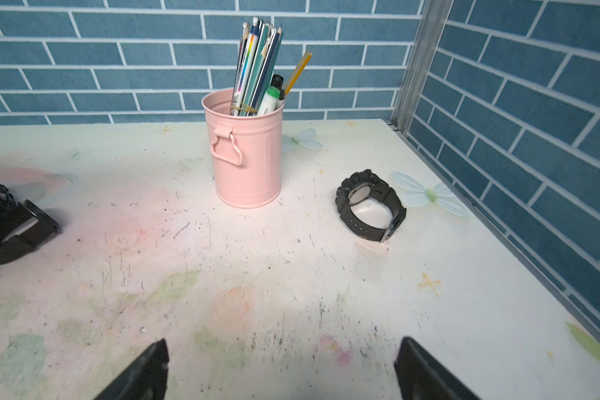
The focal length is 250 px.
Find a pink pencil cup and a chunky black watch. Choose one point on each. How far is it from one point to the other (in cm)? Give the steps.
Pink pencil cup: pixel (245, 138), depth ~ 28.0 cm
Chunky black watch: pixel (363, 187), depth ~ 32.1 cm
Difference in the image plane ~ 15.2 cm
Depth difference = 32.1 - 28.0 = 4.1 cm
Distance = sqrt(difference in the image plane**2 + depth difference**2) = sqrt(15.2**2 + 4.1**2) = 15.7 cm
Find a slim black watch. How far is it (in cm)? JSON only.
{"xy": [0, 245], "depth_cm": 25.2}
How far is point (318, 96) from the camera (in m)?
0.567
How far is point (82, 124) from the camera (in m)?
0.504
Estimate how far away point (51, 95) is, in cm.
50.5
